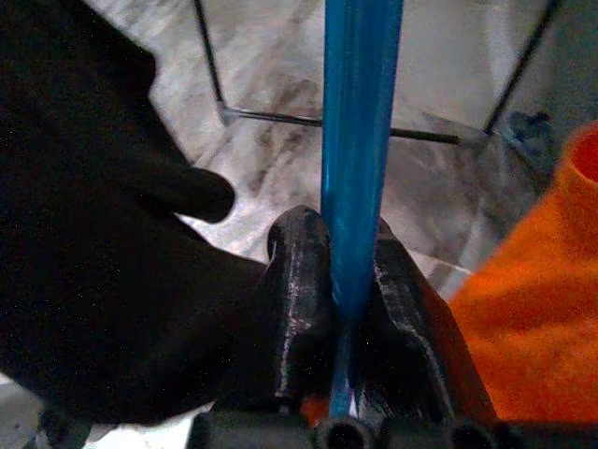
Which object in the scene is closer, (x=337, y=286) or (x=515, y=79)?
(x=337, y=286)

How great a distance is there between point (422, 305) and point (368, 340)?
0.036ft

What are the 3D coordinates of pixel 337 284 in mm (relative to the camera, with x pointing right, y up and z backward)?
(6, -11, -63)

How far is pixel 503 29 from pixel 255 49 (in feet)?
1.85

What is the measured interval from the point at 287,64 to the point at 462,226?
54.6 cm

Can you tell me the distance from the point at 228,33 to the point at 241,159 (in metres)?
0.34

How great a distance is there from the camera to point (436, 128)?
803 mm

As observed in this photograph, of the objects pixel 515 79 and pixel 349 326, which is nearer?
pixel 349 326

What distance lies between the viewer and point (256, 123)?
88.5cm

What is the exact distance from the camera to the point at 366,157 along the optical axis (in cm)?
5.7

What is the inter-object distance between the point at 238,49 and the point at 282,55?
11.3 centimetres

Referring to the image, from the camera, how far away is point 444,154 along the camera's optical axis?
0.83 metres

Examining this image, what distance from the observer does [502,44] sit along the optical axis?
2.714 feet

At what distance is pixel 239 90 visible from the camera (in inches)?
35.87

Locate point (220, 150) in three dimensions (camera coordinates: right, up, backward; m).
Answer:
(-0.182, 0.156, -0.879)

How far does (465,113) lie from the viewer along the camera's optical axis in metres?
0.80

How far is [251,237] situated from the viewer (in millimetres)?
807

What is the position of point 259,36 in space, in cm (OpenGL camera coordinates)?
(-9.9, 44.3, -93.1)

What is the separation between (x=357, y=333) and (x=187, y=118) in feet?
3.01

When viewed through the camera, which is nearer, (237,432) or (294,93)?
(237,432)

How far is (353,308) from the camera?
64 millimetres
